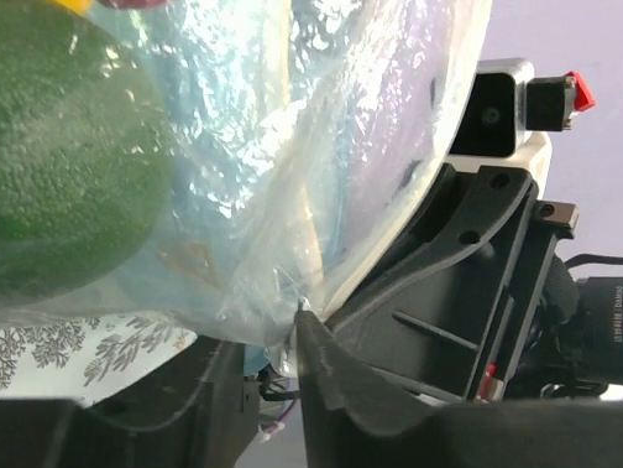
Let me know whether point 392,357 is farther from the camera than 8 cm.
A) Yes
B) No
A

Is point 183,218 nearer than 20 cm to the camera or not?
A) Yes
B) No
A

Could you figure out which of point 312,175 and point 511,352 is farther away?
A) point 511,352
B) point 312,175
A

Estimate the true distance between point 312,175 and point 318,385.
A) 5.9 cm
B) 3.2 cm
A

